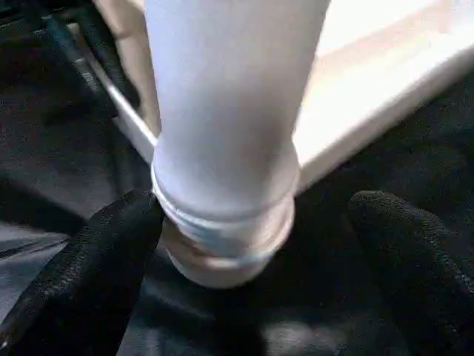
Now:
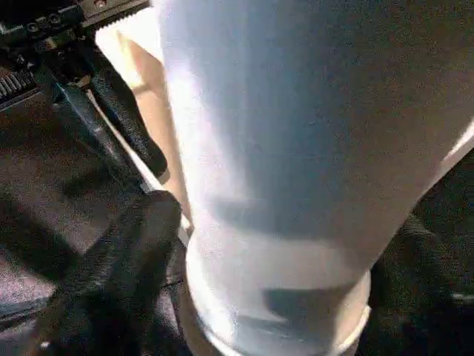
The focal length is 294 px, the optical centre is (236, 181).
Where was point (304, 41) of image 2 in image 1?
out of view
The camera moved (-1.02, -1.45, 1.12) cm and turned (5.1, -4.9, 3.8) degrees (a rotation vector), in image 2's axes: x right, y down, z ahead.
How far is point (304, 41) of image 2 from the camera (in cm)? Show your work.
Same point in image 1: out of view, so can't triangulate
Depth ≈ 3.6 cm
